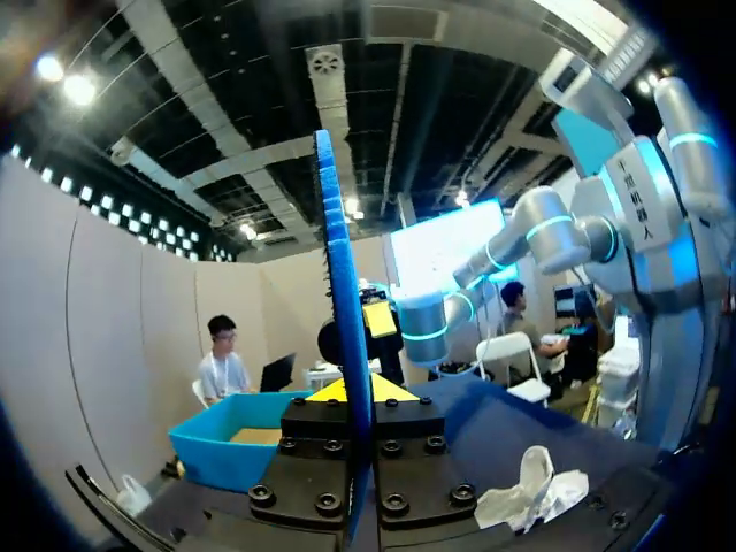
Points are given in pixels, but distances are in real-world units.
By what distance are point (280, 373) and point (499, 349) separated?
1.513 m

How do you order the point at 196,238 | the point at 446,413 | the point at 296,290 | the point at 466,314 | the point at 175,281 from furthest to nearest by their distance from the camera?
the point at 196,238 > the point at 296,290 > the point at 175,281 > the point at 446,413 > the point at 466,314

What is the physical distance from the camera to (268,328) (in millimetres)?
2590

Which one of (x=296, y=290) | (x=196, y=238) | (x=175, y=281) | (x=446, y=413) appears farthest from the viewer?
(x=196, y=238)

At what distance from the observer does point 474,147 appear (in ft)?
14.155

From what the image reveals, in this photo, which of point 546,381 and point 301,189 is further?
point 301,189

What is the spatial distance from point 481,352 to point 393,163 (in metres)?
4.550

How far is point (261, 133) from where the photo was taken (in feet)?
10.847

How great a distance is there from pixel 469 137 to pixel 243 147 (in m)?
4.419

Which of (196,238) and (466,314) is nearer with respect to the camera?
(466,314)

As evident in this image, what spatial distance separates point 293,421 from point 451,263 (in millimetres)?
1987

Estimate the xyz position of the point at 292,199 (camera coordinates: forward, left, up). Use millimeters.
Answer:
(5375, 1739, 1954)

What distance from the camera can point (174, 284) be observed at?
1.753m

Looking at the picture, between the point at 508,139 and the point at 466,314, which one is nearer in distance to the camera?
the point at 466,314

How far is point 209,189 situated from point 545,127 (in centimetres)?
744.2

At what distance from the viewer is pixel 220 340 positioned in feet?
4.870

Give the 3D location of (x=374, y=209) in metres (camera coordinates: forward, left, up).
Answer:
(6.208, -0.222, 1.889)

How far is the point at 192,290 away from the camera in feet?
6.649

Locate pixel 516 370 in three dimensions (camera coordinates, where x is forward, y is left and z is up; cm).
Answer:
(173.0, -132.2, -78.1)

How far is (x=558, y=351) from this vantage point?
1499 mm

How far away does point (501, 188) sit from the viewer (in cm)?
518.5

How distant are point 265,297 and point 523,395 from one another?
2672 mm

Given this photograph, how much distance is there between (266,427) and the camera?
67.7 centimetres
